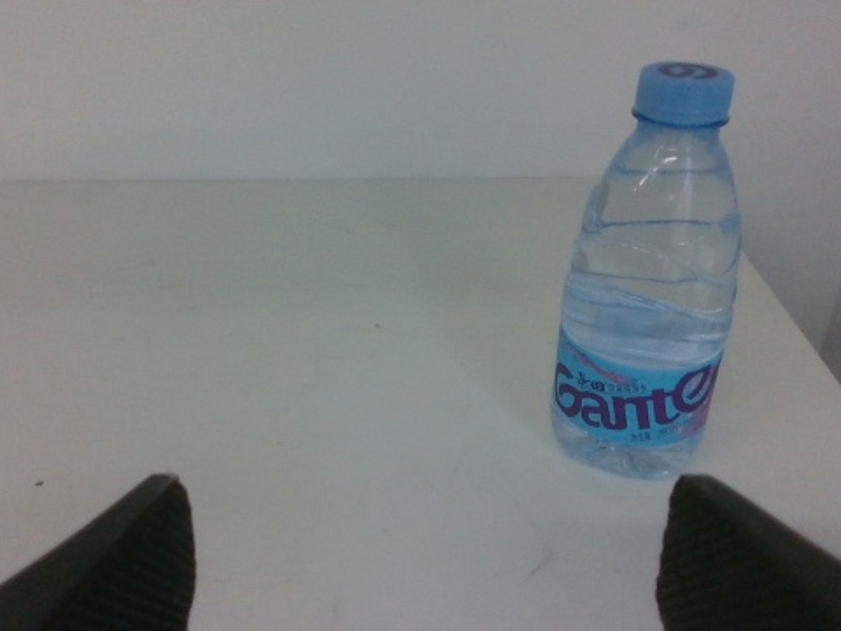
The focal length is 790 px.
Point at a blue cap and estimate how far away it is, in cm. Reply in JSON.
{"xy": [682, 97], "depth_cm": 26.1}
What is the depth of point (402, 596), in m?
0.292
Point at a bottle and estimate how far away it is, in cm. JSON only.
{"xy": [656, 251], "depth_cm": 28.7}
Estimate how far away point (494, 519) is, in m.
0.325
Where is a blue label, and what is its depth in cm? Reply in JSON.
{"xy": [636, 405], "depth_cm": 31.3}
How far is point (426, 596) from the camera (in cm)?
29.2
